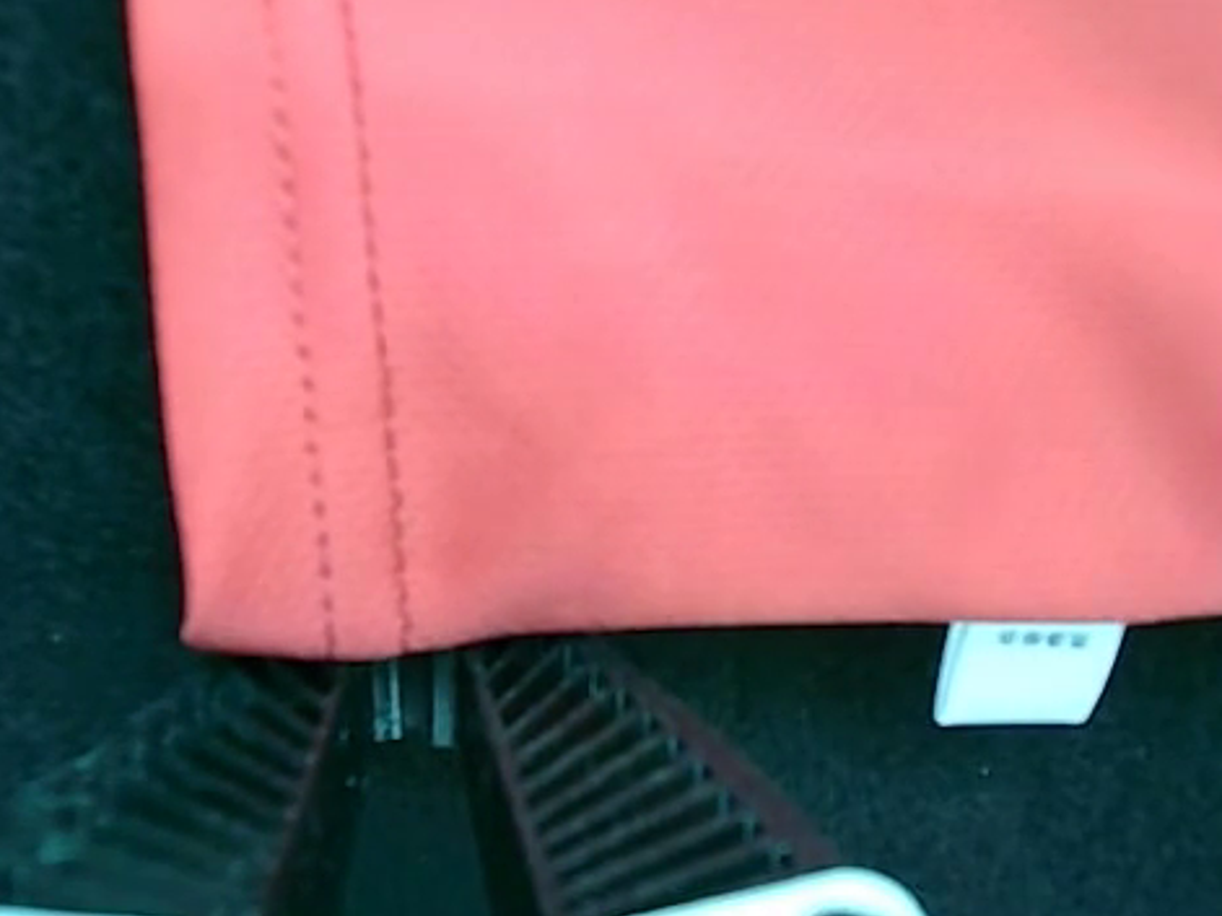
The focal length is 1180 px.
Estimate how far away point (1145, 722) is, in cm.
12.5
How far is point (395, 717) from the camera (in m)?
0.11
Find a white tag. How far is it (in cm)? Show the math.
Location: (1026, 670)
Edge pixels: (937, 674), (1109, 674)
Span in pixels = 1109 - 937 = 172 px
Real span ~ 1.7 cm
Distance from the camera = focal length * real span / span in pixels = 1180 * 1.7 / 172 = 11.7 cm
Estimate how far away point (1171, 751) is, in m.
0.13
